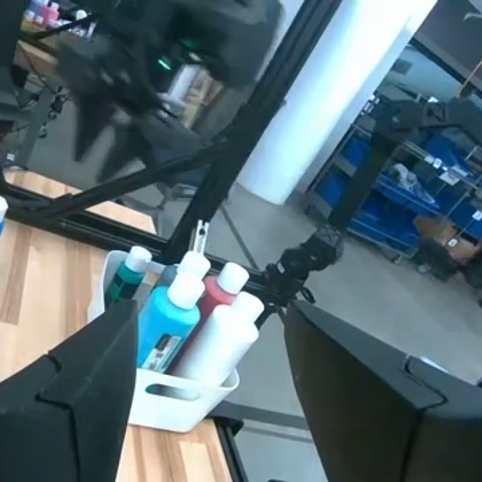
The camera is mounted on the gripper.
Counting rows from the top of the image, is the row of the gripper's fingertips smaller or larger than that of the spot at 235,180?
The row number is larger for the gripper's fingertips.
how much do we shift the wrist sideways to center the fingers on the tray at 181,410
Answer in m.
Should be 0.010 m to the left.
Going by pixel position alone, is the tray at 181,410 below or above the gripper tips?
In the photo, the tray at 181,410 is below the gripper tips.
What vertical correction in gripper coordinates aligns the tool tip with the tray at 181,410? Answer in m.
Move 0.249 m down.
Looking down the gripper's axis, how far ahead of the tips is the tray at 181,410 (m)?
0.256 m forward.
